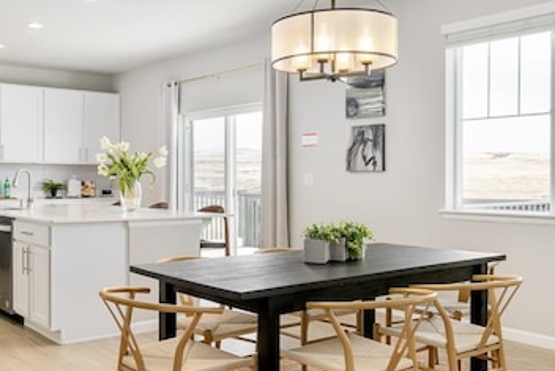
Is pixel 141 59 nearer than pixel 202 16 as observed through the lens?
No

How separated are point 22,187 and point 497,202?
18.7 ft

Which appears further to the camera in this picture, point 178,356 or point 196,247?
point 196,247

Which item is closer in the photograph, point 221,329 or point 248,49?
point 221,329

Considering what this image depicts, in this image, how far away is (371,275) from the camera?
108 inches

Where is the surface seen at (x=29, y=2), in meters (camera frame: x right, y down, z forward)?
(-2.03, -1.50, 4.99)

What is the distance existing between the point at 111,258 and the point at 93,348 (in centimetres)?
65

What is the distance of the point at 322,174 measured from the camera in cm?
574

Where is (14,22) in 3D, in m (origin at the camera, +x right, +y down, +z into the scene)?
(-2.43, -1.51, 5.63)

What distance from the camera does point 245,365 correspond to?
8.02 ft

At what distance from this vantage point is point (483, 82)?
482 cm

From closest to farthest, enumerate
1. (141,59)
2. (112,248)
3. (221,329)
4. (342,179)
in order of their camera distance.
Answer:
(221,329), (112,248), (342,179), (141,59)

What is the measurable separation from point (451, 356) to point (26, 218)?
3.06m

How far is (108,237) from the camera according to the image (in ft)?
14.4

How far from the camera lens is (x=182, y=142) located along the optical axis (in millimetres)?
7410

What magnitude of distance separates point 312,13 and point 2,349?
2866mm

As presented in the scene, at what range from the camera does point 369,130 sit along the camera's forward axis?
210 inches

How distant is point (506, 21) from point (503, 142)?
2.73 ft

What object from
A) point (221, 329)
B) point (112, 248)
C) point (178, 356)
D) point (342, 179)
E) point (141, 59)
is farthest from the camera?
point (141, 59)

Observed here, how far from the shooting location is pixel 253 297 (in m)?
2.27

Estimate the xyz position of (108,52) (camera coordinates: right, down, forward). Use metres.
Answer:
(-1.95, -1.52, 7.11)

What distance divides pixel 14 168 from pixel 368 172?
186 inches

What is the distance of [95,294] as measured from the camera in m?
4.31
